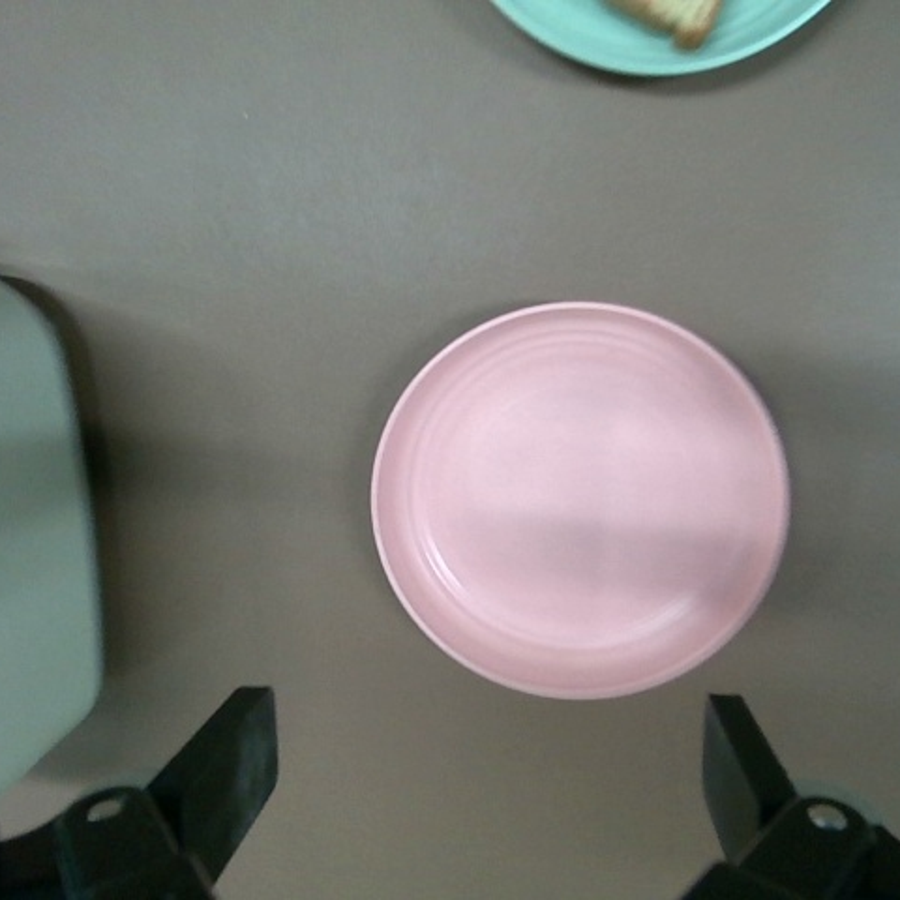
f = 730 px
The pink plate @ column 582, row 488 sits eight inches from the gripper's fingertips.
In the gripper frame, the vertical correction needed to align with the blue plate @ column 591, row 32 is nine inches up.
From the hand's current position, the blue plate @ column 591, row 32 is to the right.
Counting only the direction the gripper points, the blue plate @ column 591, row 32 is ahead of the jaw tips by six inches.
